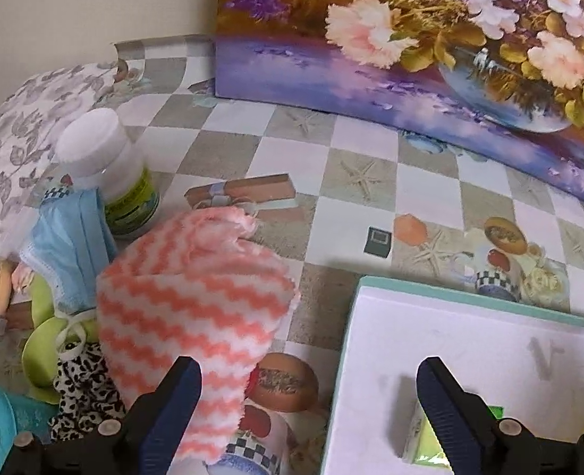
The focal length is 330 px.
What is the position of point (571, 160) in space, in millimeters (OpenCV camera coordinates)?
(327, -104, 274)

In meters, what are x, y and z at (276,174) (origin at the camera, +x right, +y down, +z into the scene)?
(-0.014, -0.056, 0.285)

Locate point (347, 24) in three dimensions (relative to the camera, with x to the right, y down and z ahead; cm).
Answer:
(4.9, -20.5, 26.1)

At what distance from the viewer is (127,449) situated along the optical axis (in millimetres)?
61

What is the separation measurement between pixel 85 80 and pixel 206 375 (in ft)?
1.584

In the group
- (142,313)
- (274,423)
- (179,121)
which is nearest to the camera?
(142,313)

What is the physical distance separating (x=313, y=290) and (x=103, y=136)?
17.8 cm

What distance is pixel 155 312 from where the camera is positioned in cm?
15.9

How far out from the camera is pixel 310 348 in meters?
0.211

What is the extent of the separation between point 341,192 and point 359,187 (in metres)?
0.018

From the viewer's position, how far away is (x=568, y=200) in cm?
29.4

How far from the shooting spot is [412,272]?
0.241 m

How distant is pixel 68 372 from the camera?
156 mm

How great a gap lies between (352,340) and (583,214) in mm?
346

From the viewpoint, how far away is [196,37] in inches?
13.15

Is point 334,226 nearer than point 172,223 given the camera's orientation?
No

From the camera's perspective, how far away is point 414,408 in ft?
0.614

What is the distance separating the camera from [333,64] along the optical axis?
0.292m

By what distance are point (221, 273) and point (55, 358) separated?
0.135m

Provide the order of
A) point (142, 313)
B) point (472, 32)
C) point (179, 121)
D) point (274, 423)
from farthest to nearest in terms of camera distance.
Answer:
point (179, 121) > point (472, 32) > point (274, 423) > point (142, 313)

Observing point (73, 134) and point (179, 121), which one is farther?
point (179, 121)

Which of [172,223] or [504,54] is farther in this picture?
[504,54]

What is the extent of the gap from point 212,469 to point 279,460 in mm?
45
